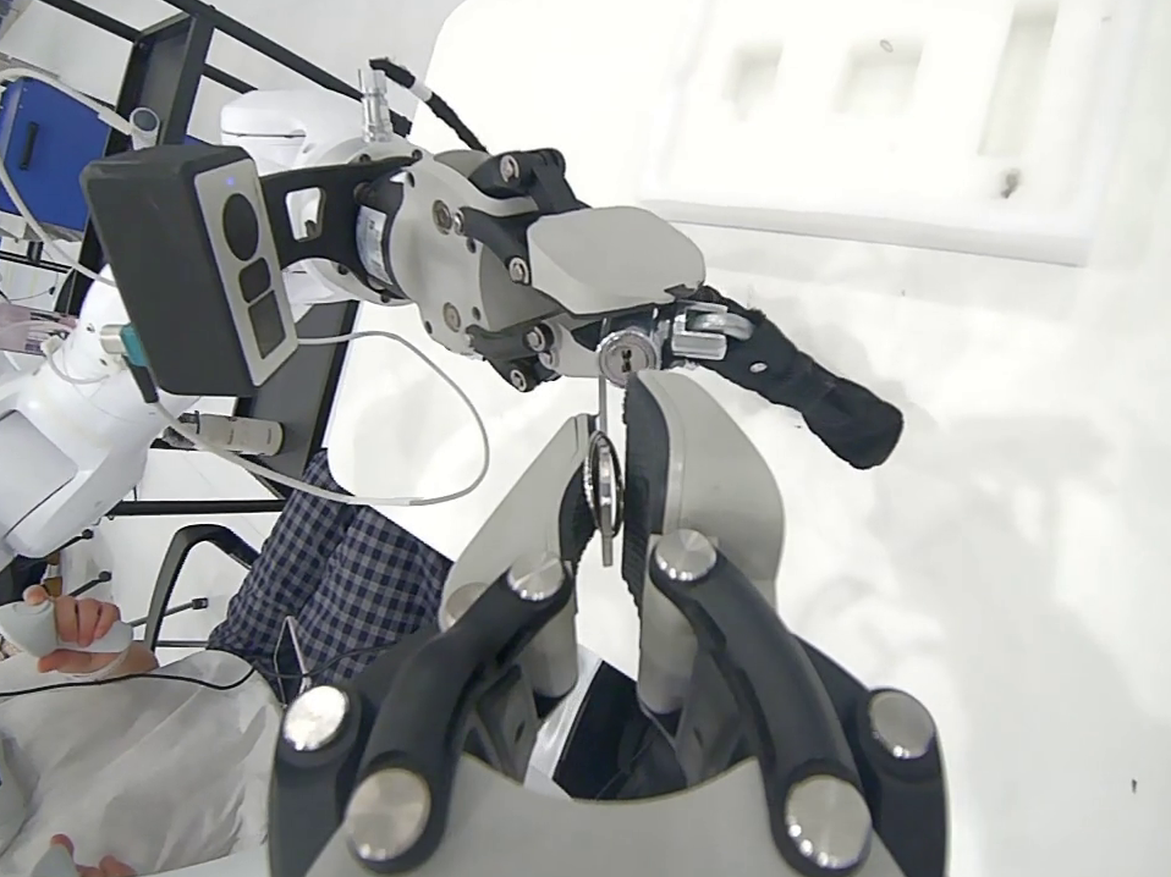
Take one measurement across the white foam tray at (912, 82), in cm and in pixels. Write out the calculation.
True size ≈ 30.6 cm
Opposite edges: (681, 36), (1128, 84)
Size in the image = √((1128 - 681)² + (84 - 36)²) = 450 px
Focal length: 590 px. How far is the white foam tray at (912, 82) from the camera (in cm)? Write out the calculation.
Distance = focal length × true size / size in the image = 590 × 30.6 / 450 = 40.1 cm
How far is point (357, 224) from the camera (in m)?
0.249
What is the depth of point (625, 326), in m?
0.178
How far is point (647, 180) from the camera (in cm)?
45.9
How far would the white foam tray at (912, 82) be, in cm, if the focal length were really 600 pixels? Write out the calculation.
Distance = focal length × true size / size in the image = 600 × 30.6 / 450 = 40.8 cm
